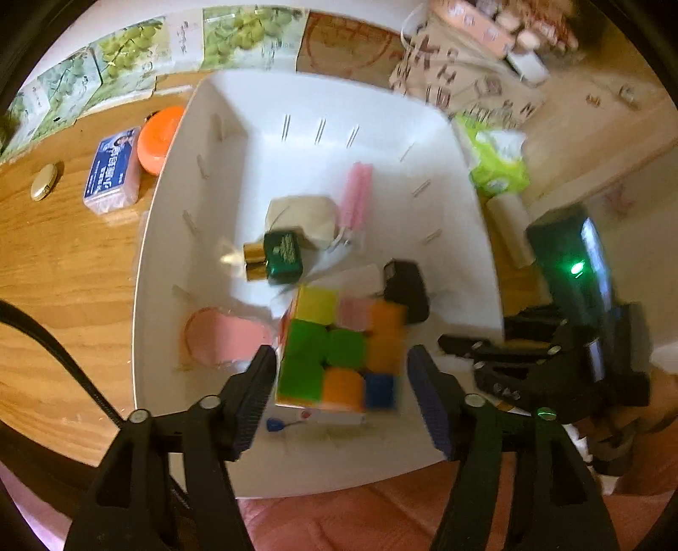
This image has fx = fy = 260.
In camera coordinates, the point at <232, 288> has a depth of 20.6cm.
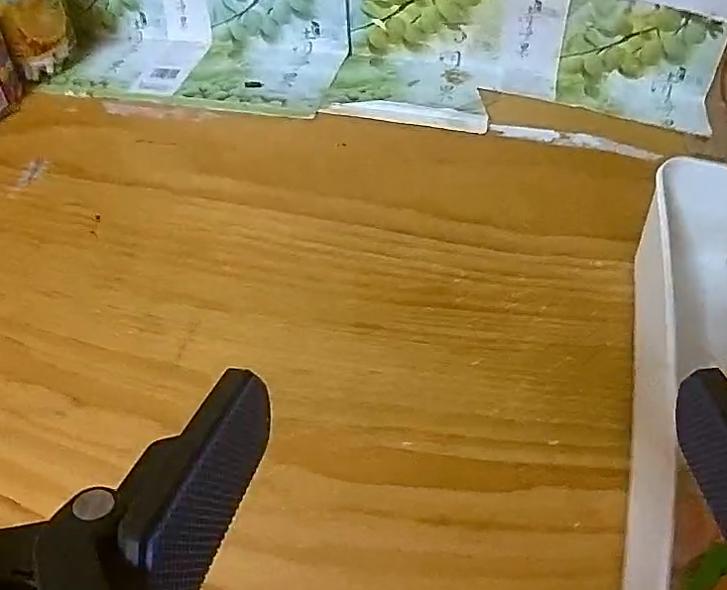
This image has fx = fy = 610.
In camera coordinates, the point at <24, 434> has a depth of 36.6cm.
